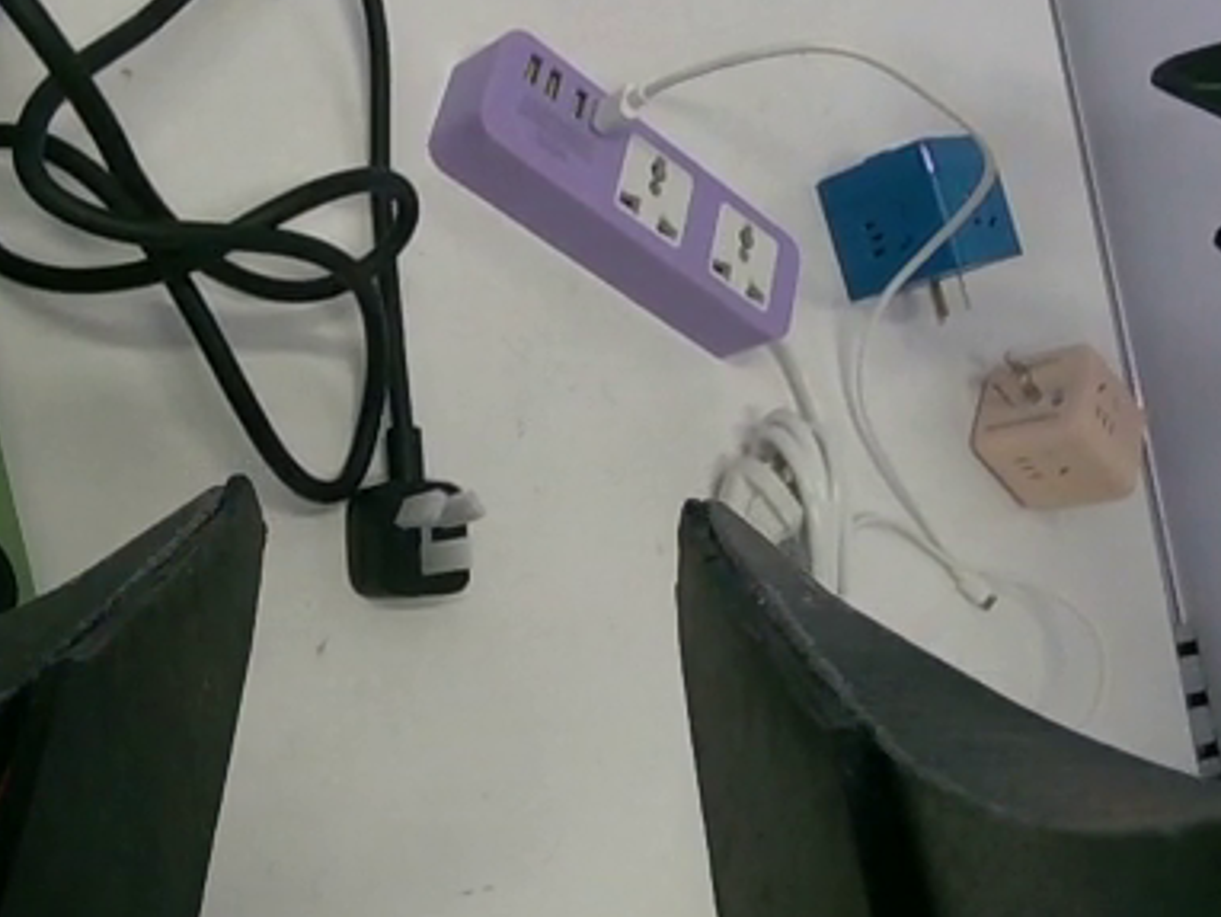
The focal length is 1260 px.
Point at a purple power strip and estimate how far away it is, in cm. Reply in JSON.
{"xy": [618, 202], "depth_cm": 44.8}
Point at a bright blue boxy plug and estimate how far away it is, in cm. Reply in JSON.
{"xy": [893, 196], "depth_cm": 55.0}
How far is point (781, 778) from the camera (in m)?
0.093
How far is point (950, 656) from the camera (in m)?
0.563
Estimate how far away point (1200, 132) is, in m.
0.786
